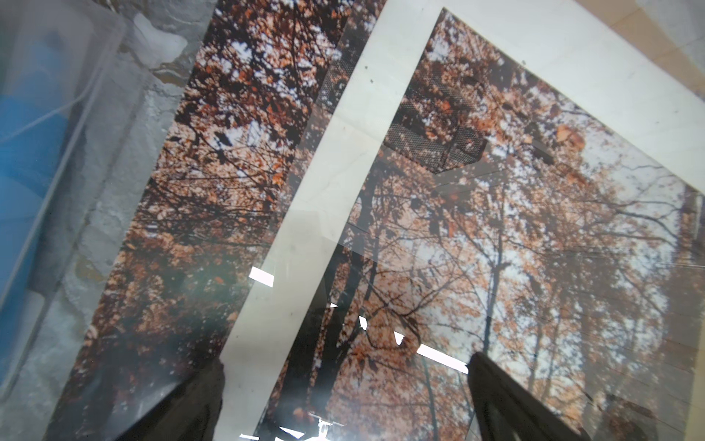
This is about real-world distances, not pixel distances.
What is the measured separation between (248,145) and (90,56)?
64 mm

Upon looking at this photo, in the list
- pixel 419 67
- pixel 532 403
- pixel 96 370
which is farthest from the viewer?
pixel 419 67

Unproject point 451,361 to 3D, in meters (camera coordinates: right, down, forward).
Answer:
(0.050, 0.060, 0.117)

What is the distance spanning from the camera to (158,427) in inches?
2.49

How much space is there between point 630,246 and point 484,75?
12.1 cm

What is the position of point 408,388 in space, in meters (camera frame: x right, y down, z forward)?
(0.028, 0.069, 0.113)

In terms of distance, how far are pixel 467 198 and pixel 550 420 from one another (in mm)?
84

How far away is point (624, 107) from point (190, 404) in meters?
0.245

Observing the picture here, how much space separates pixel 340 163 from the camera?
4.36 inches

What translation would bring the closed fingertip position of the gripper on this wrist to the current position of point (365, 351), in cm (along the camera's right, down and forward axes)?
(1.0, 0.1, 1.6)

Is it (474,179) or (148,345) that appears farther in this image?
(474,179)

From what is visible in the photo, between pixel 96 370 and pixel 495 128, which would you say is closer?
pixel 96 370

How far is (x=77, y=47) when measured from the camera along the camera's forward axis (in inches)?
3.62

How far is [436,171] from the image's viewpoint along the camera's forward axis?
11.9 centimetres

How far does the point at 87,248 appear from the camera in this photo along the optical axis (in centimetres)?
9.6

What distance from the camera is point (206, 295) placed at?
101 millimetres

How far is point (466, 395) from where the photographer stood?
0.386 feet

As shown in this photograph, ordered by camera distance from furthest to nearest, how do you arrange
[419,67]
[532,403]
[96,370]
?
[419,67] > [96,370] > [532,403]

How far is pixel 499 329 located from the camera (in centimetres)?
12.2

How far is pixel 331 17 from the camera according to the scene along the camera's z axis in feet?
0.365

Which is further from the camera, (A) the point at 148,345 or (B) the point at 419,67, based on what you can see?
(B) the point at 419,67

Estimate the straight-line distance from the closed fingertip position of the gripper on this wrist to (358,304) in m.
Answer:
0.026

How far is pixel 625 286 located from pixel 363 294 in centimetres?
14.9

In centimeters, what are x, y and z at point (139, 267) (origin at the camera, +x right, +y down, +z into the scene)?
(-8.0, 1.5, 9.6)

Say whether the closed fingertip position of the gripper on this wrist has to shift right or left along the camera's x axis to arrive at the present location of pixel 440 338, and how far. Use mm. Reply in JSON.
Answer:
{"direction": "right", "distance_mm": 45}

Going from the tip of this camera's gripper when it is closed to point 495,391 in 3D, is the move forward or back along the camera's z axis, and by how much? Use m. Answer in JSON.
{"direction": "back", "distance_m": 0.018}

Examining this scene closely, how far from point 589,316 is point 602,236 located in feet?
0.134
